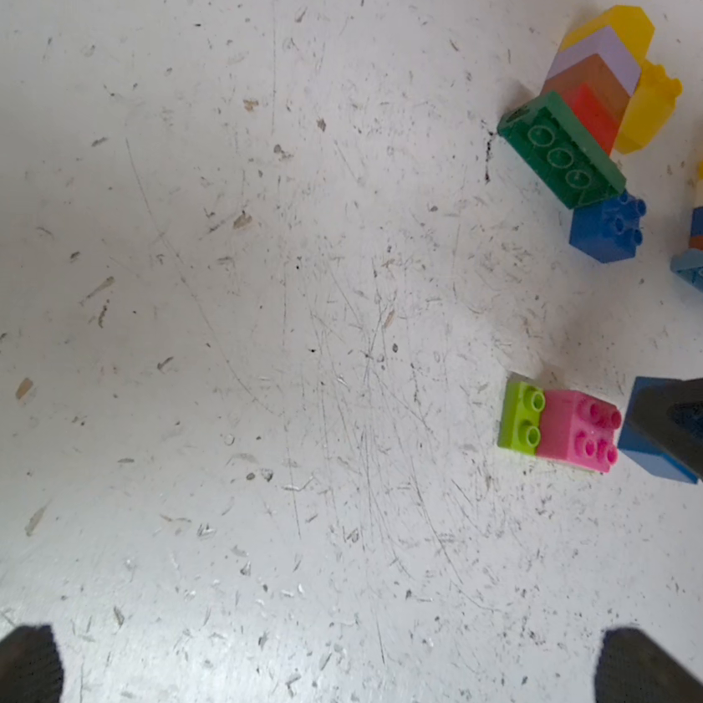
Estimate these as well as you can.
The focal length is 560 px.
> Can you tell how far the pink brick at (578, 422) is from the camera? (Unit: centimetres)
27.2cm.
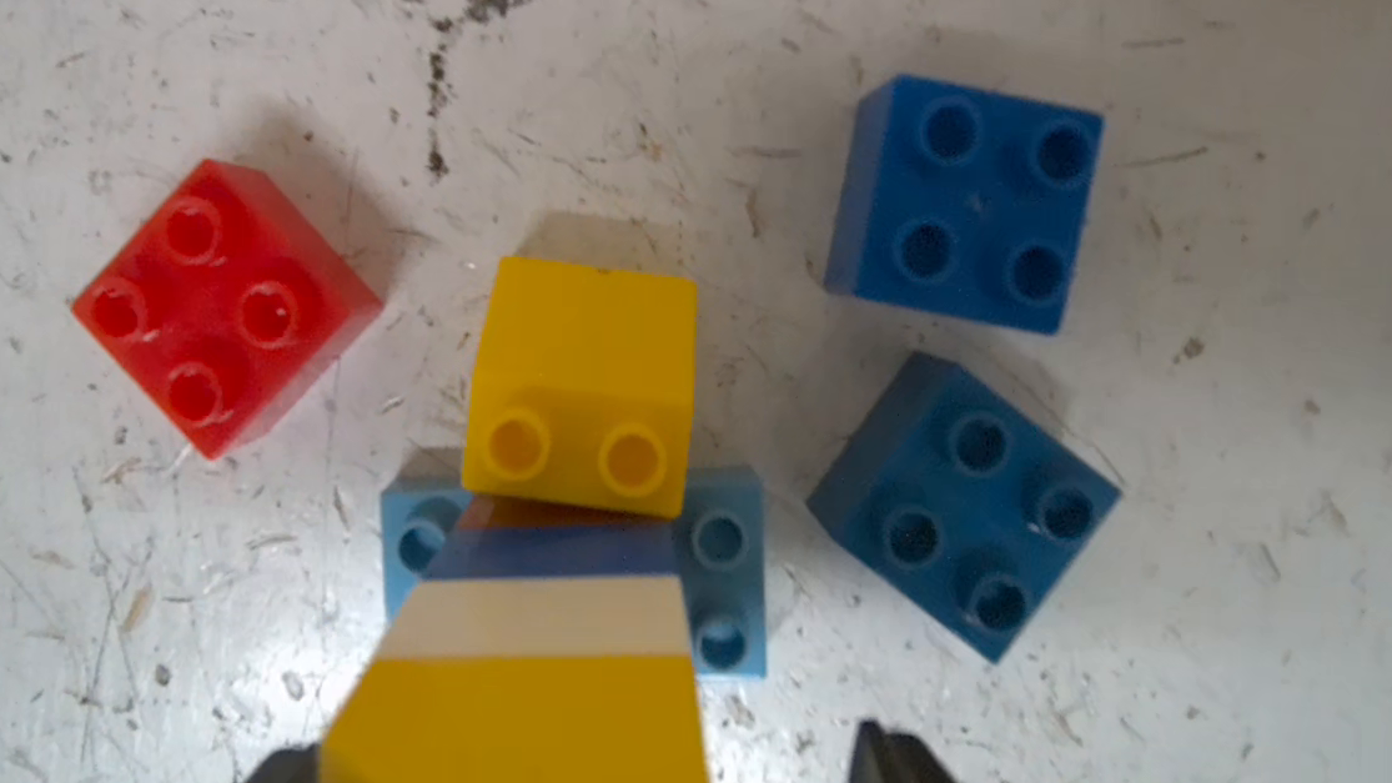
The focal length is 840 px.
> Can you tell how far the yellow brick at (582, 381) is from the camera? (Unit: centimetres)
12.3cm.
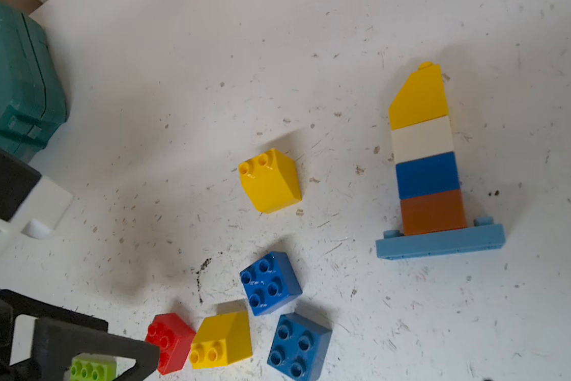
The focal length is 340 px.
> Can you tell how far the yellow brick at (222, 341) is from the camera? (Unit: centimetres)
23.5cm.
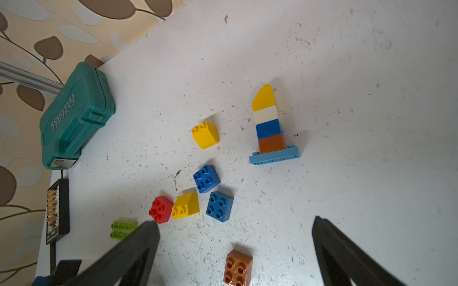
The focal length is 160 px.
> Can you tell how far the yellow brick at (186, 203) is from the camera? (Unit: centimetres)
25.3cm.
